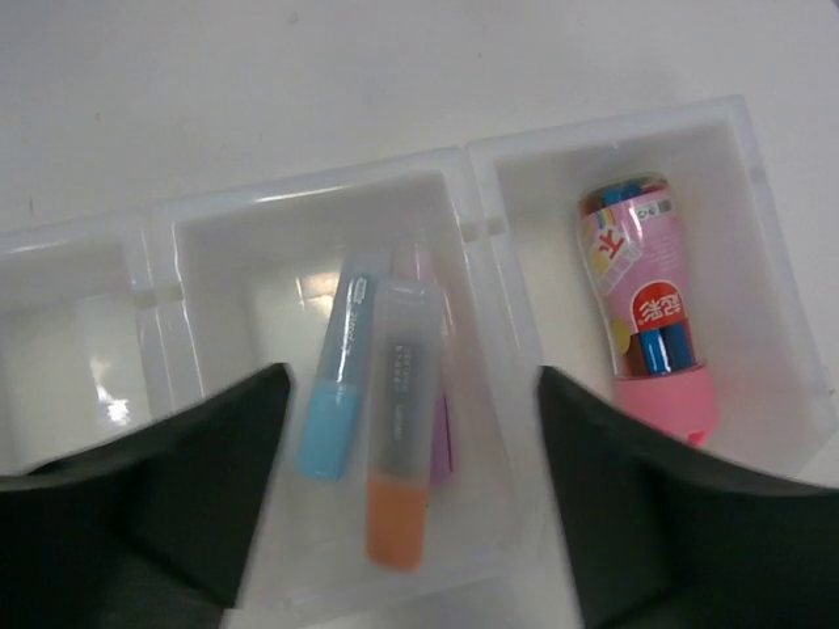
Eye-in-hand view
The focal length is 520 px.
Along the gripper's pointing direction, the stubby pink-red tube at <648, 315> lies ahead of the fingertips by 0.069 meters.
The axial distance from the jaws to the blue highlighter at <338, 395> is 0.042 meters.
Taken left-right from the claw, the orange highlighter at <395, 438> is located 0.010 meters left.
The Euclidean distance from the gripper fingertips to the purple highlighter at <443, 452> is 0.104 meters.
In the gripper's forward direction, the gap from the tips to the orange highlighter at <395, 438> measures 0.022 meters.
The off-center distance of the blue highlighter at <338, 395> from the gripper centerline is 0.037 meters left.
